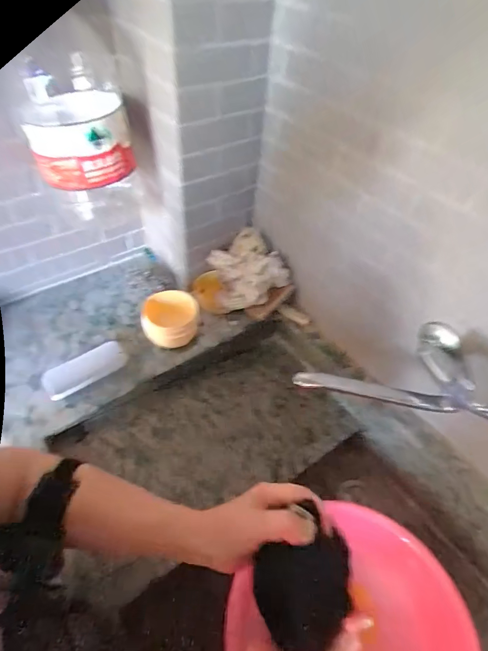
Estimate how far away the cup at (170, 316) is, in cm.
73.9
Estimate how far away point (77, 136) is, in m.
0.546
